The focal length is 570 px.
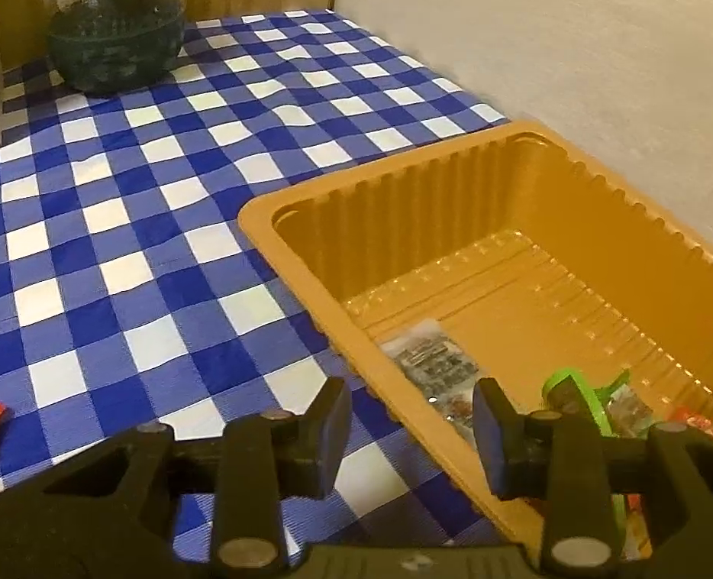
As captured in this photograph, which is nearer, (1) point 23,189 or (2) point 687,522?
(2) point 687,522

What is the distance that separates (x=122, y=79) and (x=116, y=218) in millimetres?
165

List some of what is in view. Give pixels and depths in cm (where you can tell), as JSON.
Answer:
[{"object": "blue-and-white checked tablecloth", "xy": [125, 227], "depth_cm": 33.3}, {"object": "dark green glass jar", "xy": [117, 5]}, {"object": "green-wrapped sweet", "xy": [597, 409]}, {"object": "ribbed orange plastic tray", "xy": [354, 204], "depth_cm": 28.5}]

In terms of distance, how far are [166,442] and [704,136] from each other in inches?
15.54

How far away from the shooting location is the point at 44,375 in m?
0.25

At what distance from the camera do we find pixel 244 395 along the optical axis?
264mm

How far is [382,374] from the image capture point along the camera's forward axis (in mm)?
201

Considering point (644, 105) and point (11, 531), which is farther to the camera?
point (644, 105)

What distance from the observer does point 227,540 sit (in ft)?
0.22

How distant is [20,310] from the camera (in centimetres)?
27.8

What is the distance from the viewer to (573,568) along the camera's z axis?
0.06m

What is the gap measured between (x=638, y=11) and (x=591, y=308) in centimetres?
22.4

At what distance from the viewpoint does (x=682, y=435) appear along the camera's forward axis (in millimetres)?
84

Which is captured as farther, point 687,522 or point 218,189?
point 218,189

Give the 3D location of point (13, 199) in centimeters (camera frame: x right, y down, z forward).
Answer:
(-23.6, -5.6, 33.7)

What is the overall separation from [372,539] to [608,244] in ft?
0.72

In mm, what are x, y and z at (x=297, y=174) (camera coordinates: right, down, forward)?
(-42, -79, 390)

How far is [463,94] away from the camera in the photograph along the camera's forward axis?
502mm
